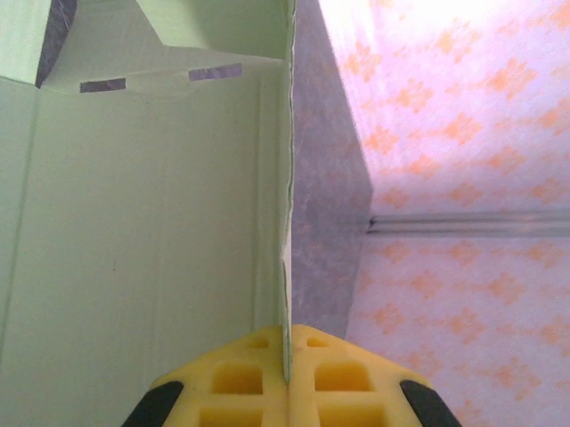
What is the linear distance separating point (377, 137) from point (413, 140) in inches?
2.34

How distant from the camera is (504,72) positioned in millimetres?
455

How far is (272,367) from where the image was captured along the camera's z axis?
69 mm

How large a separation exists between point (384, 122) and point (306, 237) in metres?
0.278

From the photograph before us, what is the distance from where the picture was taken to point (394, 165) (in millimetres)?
625

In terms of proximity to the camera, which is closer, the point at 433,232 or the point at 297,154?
the point at 297,154

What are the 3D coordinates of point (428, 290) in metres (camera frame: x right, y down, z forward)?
(0.246, 0.140, 0.608)

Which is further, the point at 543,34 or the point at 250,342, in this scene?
the point at 543,34

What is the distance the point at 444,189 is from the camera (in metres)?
0.633

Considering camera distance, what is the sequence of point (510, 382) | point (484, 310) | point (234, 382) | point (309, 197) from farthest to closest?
1. point (484, 310)
2. point (510, 382)
3. point (309, 197)
4. point (234, 382)

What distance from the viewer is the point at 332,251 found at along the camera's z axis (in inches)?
18.30

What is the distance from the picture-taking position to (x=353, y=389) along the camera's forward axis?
7.2 cm

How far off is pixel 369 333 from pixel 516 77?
443mm

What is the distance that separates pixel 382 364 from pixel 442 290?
59.3 centimetres

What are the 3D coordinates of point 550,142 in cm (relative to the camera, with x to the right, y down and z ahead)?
(38.6, -10.0, 50.8)

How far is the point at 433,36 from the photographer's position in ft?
1.470

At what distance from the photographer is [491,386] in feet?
1.570

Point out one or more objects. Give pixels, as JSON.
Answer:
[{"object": "paper box", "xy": [142, 222]}]
